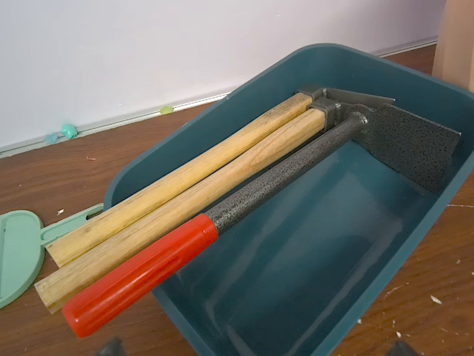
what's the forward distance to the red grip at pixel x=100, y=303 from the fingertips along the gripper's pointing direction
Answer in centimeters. 7.7 centimeters
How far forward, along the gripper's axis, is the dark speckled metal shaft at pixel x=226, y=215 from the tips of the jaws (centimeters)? 14.5 centimeters
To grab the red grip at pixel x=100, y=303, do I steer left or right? left
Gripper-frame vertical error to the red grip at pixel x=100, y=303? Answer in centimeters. down by 6.8 centimeters
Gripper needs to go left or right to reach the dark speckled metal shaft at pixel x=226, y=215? left
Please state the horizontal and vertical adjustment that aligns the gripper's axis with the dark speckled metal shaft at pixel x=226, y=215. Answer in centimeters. left by 2.1 centimeters; down by 5.1 centimeters
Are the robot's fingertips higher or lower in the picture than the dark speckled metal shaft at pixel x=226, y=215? lower
